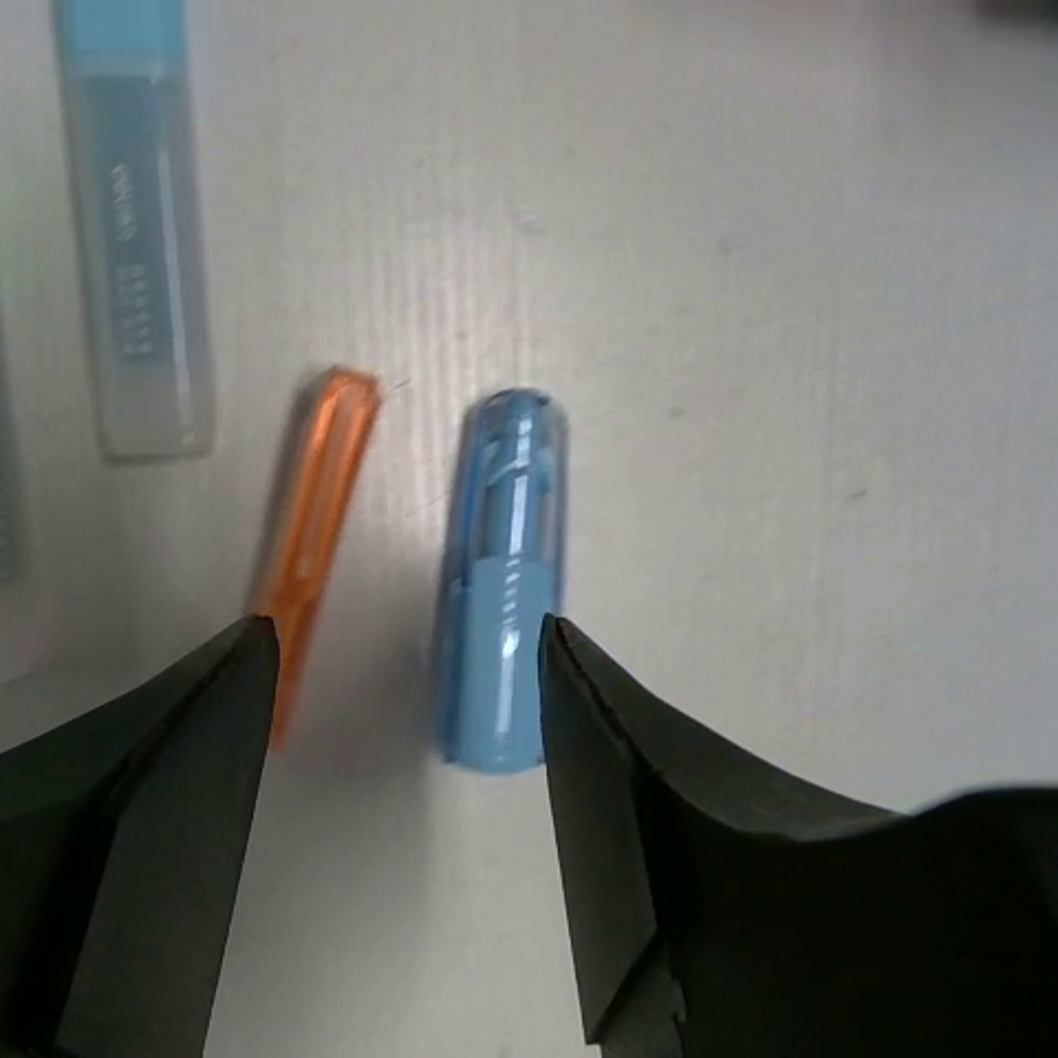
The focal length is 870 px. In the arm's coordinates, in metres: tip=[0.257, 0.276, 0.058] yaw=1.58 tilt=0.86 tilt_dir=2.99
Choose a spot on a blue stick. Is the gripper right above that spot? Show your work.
Blue stick: pixel (501, 585)
Where the gripper would land: (373, 605)
Offset right in the image ≈ 0.026 m
Offset up in the image ≈ 0.006 m
Image right, in the arm's axes = (cos(yaw), sin(yaw)) = (cos(1.58), sin(1.58)) = (-0.009, 1.000)
Image up, in the arm's axes = (-sin(yaw), cos(yaw)) = (-1.000, -0.009)
Move = offset right · image right + offset up · image up = 0.026 · (-0.009, 1.000) + 0.006 · (-1.000, -0.009) = (-0.006, 0.026) m
New position = tip + move = (0.257, 0.276) + (-0.006, 0.026) = (0.251, 0.302) m
Length of the move = √((-0.006)² + 0.026²) = 0.027 m
Lined up (within 0.02 m)? 0.027 ≥ 0.02, so no
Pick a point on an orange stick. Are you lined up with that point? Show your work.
Orange stick: pixel (309, 538)
Where the gripper would land: (373, 605)
Offset right in the image ≈ -0.016 m
Offset up in the image ≈ 0.016 m
Image right, in the arm's axes = (cos(yaw), sin(yaw)) = (cos(1.58), sin(1.58)) = (-0.009, 1.000)
Image up, in the arm's axes = (-sin(yaw), cos(yaw)) = (-1.000, -0.009)
Move = offset right · image right + offset up · image up = -0.016 · (-0.009, 1.000) + 0.016 · (-1.000, -0.009) = (-0.016, -0.016) m
New position = tip + move = (0.257, 0.276) + (-0.016, -0.016) = (0.241, 0.260) m
Length of the move = √((-0.016)² + (-0.016)²) = 0.023 m
Lined up (within 0.02 m)? 0.023 ≥ 0.02, so no
